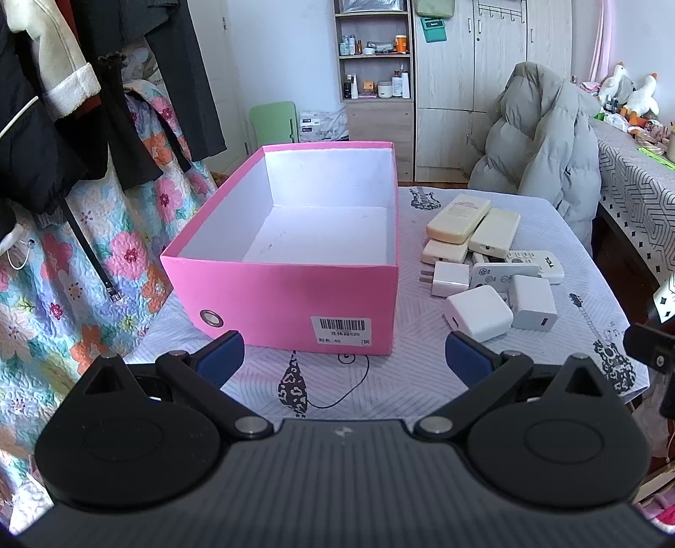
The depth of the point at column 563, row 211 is 78.9 cm.
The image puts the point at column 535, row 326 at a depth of 27.6 cm.
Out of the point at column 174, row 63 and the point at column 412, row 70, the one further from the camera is the point at column 412, row 70.
